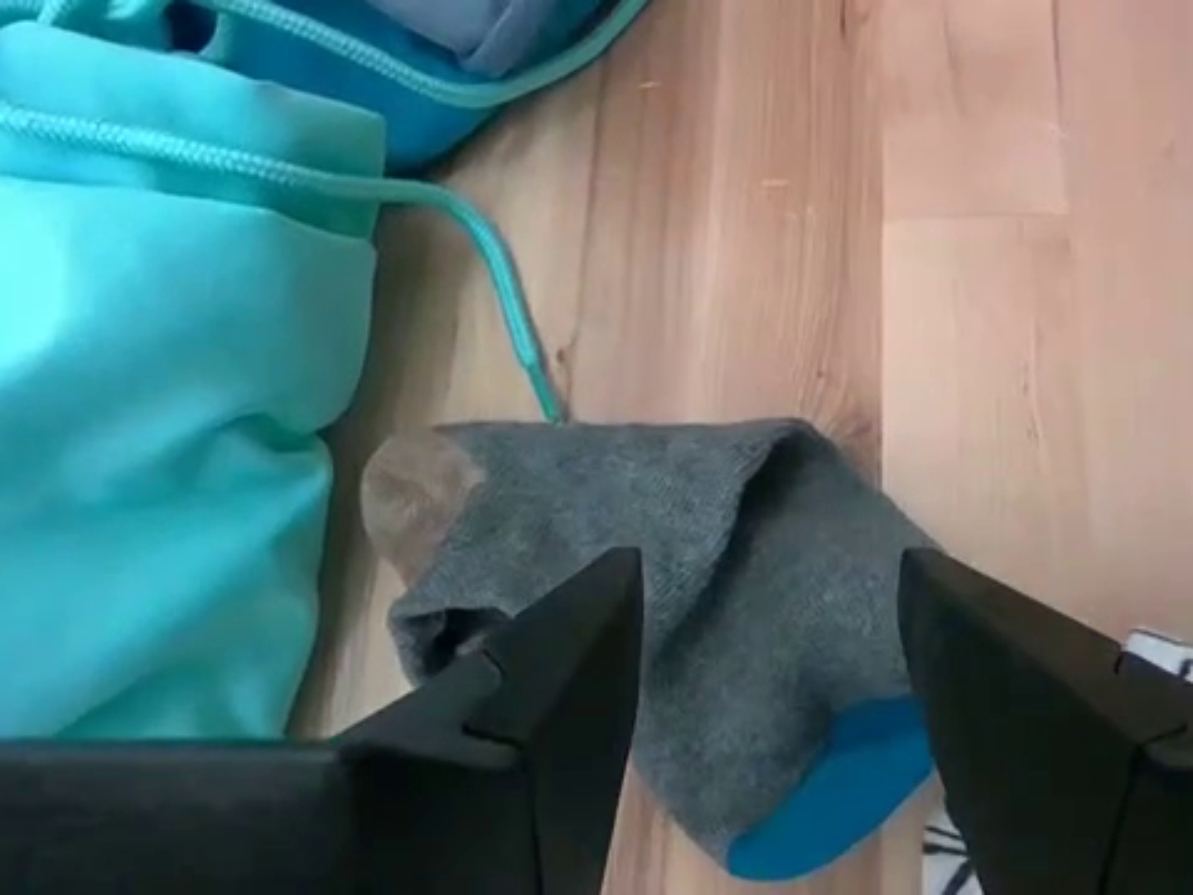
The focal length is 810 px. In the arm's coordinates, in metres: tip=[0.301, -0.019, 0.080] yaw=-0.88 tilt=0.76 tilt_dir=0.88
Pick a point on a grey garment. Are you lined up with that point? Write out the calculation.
Grey garment: pixel (771, 535)
Spot straight below the gripper: (799, 658)
Offset right in the picture ≈ -0.005 m
Offset up in the picture ≈ 0.025 m
Picture right, in the arm's axes = (cos(yaw), sin(yaw)) = (cos(-0.88), sin(-0.88)) = (0.637, -0.771)
Picture up, in the arm's axes = (-sin(yaw), cos(yaw)) = (0.771, 0.637)
Move = offset right · picture right + offset up · picture up = -0.005 · (0.637, -0.771) + 0.025 · (0.771, 0.637) = (0.016, 0.020) m
Target = tip + move = (0.301, -0.019) + (0.016, 0.020) = (0.317, 0.001) m
Distance to move = √(0.016² + 0.020²) = 0.026 m
Lined up (within 0.02 m)? 0.026 ≥ 0.02, so no
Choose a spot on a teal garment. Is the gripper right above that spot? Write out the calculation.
Teal garment: pixel (140, 195)
Spot straight below the gripper: (799, 658)
Offset right in the picture ≈ -0.115 m
Offset up in the picture ≈ 0.078 m
Picture right, in the arm's axes = (cos(yaw), sin(yaw)) = (cos(-0.88), sin(-0.88)) = (0.637, -0.771)
Picture up, in the arm's axes = (-sin(yaw), cos(yaw)) = (0.771, 0.637)
Move = offset right · picture right + offset up · picture up = -0.115 · (0.637, -0.771) + 0.078 · (0.771, 0.637) = (-0.013, 0.138) m
Target = tip + move = (0.301, -0.019) + (-0.013, 0.138) = (0.288, 0.119) m
Distance to move = √((-0.013)² + 0.138²) = 0.139 m
Lined up (within 0.02 m)? 0.139 ≥ 0.02, so no
